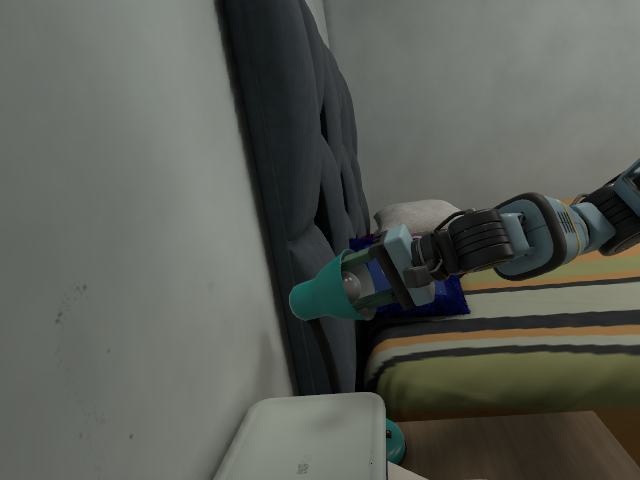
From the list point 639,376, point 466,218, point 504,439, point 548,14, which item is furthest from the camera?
point 548,14

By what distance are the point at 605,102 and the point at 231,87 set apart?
2.691 meters

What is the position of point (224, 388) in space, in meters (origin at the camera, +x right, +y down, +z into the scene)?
(-0.117, 0.183, 0.519)

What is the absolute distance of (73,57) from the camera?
33.1 cm

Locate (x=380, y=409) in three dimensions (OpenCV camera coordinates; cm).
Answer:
(7.4, 20.9, 51.9)

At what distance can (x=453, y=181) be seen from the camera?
2762 mm

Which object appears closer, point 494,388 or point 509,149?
point 494,388

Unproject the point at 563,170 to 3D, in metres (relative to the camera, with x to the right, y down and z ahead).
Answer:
(1.534, -0.438, 2.657)

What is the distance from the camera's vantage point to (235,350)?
1.863 feet

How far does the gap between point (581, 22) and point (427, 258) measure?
2.697 meters

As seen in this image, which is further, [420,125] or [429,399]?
[420,125]

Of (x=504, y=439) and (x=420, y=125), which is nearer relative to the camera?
(x=504, y=439)

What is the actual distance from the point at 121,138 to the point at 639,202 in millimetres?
705

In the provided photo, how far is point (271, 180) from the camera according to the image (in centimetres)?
73.2

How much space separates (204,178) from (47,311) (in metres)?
0.298

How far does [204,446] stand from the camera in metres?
0.452

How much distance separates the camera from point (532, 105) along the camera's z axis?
2602 mm

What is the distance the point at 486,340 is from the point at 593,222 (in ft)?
1.237

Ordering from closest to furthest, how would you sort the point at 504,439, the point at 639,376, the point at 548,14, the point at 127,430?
the point at 127,430, the point at 504,439, the point at 639,376, the point at 548,14

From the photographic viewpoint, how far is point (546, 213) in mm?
564

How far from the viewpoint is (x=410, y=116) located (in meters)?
2.712

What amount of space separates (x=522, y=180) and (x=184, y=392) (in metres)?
2.743

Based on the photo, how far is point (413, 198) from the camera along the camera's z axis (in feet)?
9.251
